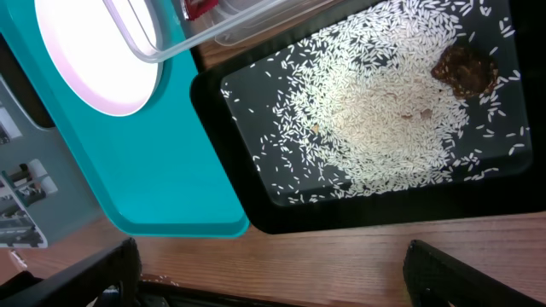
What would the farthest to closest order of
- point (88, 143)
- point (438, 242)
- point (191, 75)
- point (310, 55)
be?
point (88, 143) → point (191, 75) → point (438, 242) → point (310, 55)

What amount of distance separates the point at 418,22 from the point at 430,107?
2.64 inches

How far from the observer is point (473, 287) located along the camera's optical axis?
64 millimetres

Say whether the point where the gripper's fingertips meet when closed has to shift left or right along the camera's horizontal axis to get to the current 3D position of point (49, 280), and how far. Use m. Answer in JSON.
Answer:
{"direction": "left", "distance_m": 0.052}

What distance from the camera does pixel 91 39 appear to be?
1.119 feet

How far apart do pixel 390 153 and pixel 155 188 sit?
336 millimetres

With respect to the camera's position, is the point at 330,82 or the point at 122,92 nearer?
the point at 330,82

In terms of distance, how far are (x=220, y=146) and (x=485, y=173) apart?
248 millimetres

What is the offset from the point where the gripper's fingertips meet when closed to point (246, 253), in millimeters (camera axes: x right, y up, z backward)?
(-34, -111, -304)

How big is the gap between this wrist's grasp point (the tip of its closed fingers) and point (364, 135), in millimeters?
194

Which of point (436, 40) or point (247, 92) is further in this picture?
point (247, 92)

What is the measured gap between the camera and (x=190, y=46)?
185 mm

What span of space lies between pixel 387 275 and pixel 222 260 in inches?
9.43

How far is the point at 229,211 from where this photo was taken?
378 millimetres

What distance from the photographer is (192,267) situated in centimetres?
46.9

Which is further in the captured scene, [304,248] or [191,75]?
[304,248]

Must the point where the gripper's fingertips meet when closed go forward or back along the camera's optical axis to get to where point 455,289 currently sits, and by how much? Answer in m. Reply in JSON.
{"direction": "back", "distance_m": 0.025}

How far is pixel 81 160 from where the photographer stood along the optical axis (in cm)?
45.3

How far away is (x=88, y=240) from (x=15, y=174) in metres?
0.238

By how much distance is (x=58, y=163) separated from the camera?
1.462ft

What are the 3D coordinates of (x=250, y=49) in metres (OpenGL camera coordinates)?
(-0.019, 0.096, -0.260)

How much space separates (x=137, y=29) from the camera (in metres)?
0.199

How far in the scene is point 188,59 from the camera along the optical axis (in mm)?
304

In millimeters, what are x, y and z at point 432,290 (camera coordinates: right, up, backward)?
(47, -40, -80)

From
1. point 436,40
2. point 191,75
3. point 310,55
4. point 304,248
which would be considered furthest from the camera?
point 304,248

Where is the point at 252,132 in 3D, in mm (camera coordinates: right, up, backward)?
(-20, 22, -309)

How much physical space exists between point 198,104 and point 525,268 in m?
0.343
